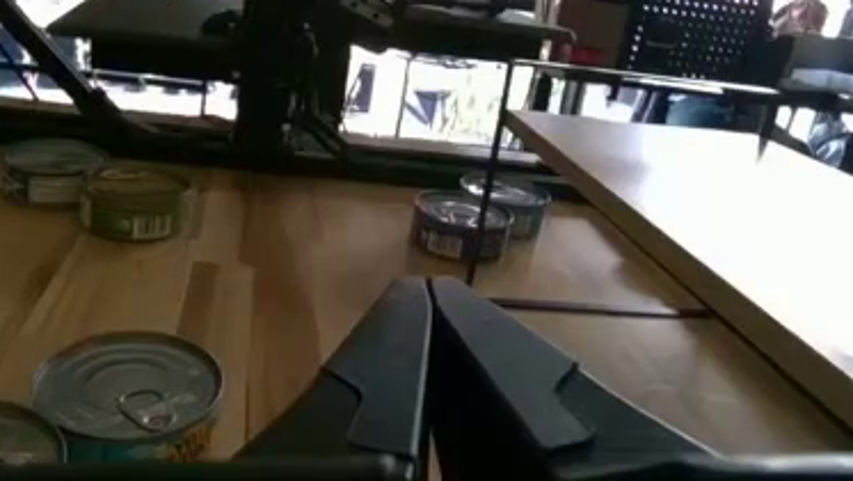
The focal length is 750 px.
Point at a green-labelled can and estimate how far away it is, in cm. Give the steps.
Pixel: (133, 198)
Endpoints: (81, 196), (184, 213)
Size in the image = √((184 − 81)² + (213 − 196)²) = 104 px
Real size ≈ 7.8 cm
Depth = focal length × real size ÷ size in the image = 750 × 7.8 ÷ 104 = 56.2 cm
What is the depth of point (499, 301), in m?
0.55
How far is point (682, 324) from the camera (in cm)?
56.0
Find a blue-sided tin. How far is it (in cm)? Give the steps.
Pixel: (129, 388)
Endpoints: (35, 397), (220, 397)
Size in the image = 220 − 35 = 185 px
Real size ≈ 8.0 cm
Depth = focal length × real size ÷ size in the image = 750 × 8.0 ÷ 185 = 32.4 cm
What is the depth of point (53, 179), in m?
0.59
